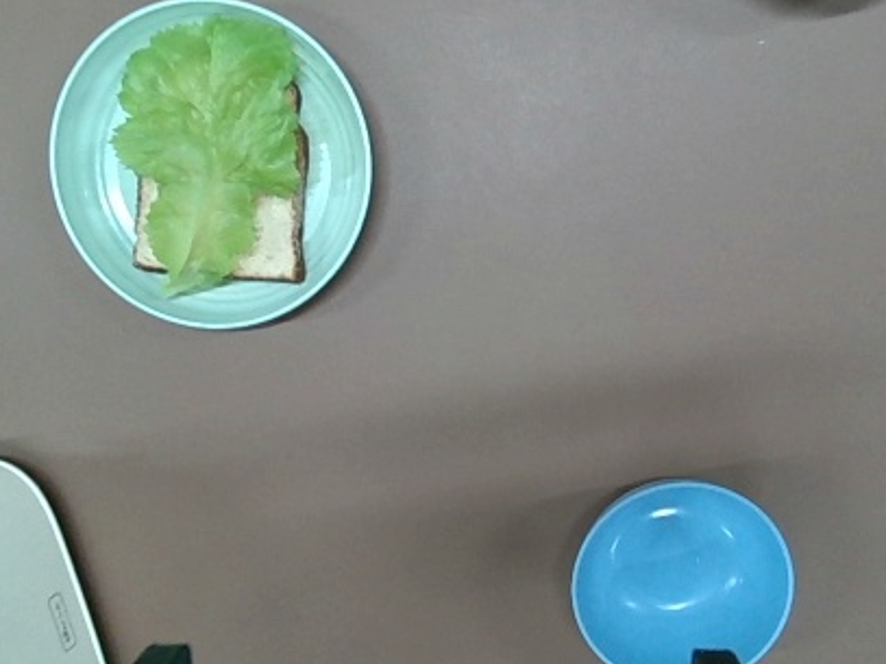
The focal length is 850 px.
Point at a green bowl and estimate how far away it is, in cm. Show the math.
Pixel: (96, 192)
Opposite edges: (51, 162), (371, 162)
Apparent span = 371 − 51 = 320 px
Actual span ≈ 19.6 cm
Depth = focal length × actual span / apparent span = 850 × 19.6 / 320 = 52.1 cm
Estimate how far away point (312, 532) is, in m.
0.57
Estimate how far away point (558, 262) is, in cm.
53.8
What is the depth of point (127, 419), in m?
0.57
